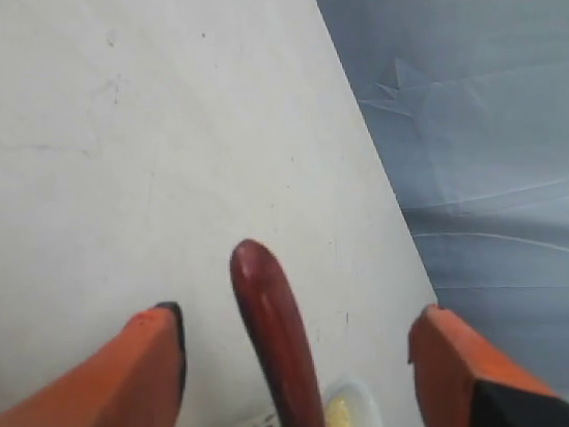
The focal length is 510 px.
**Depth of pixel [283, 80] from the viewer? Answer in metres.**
Looks like 0.273 metres.

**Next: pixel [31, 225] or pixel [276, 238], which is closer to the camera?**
The closer one is pixel [31, 225].

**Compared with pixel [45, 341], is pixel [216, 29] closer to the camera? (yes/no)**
no

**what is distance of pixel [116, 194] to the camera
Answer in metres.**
Looks like 0.151 metres.

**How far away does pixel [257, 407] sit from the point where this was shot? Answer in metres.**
Close to 0.224 metres.

